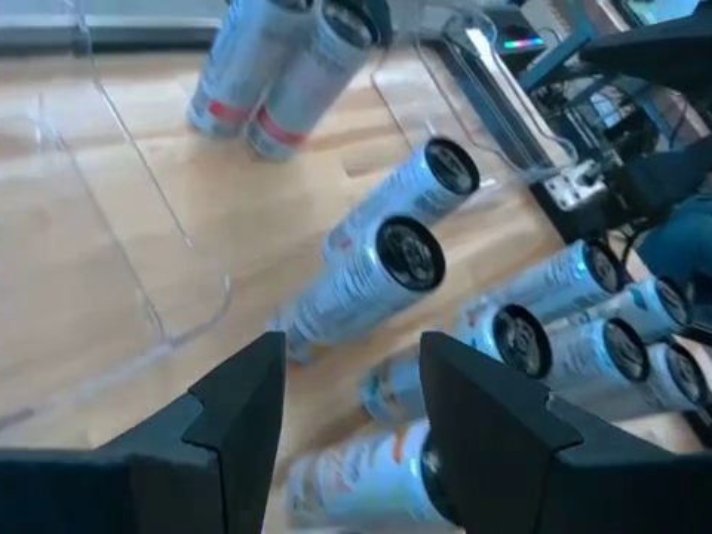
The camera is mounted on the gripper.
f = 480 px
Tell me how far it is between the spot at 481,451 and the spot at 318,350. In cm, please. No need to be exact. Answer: around 35 centimetres
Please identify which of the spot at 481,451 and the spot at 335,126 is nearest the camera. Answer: the spot at 481,451
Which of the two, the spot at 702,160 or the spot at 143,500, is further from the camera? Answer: the spot at 702,160
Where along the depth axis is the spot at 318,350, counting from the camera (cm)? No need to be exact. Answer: around 42 centimetres
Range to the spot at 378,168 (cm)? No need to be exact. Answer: around 58 centimetres
